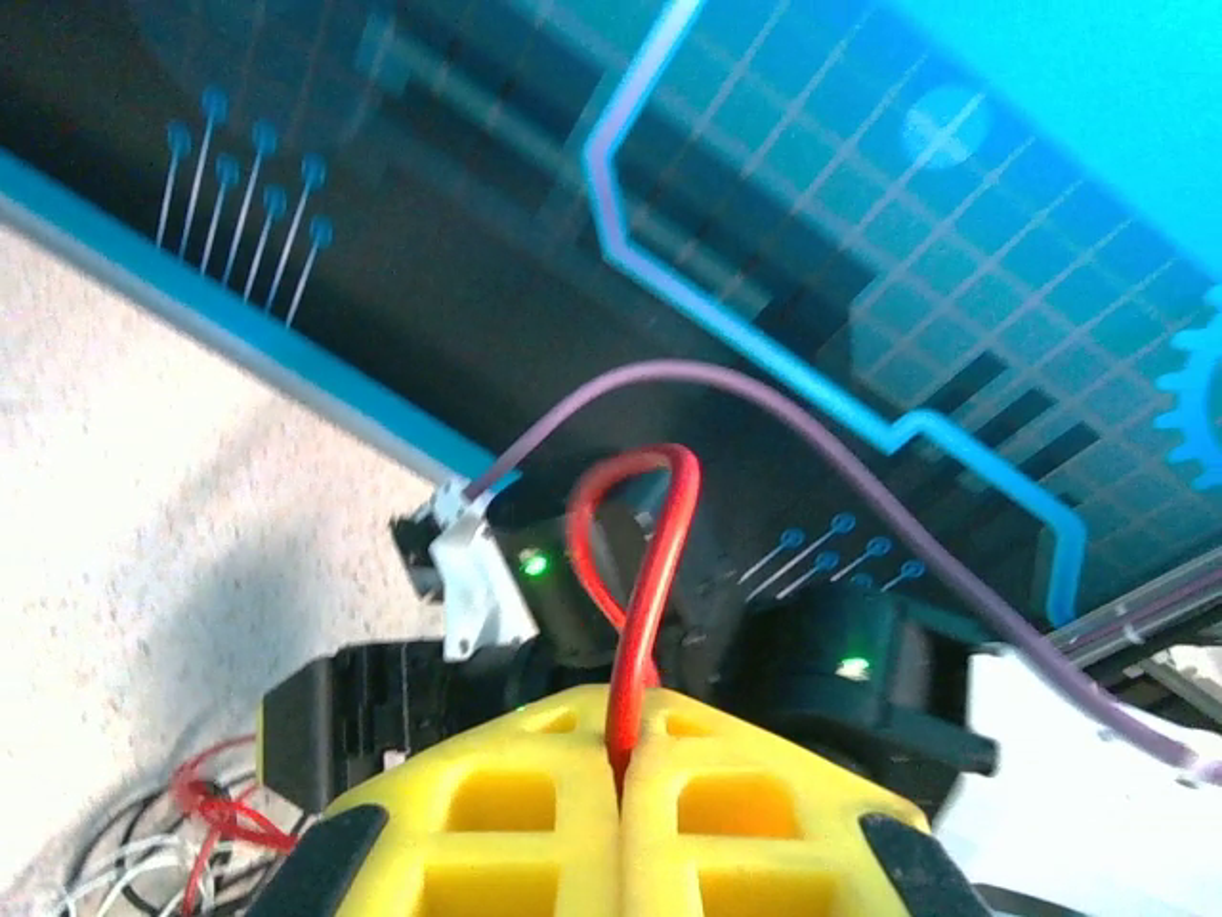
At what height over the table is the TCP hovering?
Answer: The drop is 13.7 inches.
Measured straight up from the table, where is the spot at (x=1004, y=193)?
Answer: Its height is 14.9 inches.
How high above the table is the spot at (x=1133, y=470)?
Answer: It's 11.9 inches up.
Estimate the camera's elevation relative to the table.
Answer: The camera is at 16.6 inches.
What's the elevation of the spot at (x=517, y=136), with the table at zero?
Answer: It's 9.3 inches up.
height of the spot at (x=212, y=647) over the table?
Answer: Its height is 0.0 inches.
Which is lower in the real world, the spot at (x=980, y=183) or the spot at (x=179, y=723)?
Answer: It's the spot at (x=179, y=723).
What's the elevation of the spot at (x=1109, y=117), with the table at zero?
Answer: Its height is 17.1 inches.
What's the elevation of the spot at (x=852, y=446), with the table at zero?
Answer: It's 7.6 inches up.
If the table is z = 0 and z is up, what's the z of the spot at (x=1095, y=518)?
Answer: Its height is 10.2 inches.
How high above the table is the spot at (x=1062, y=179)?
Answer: It's 15.8 inches up.
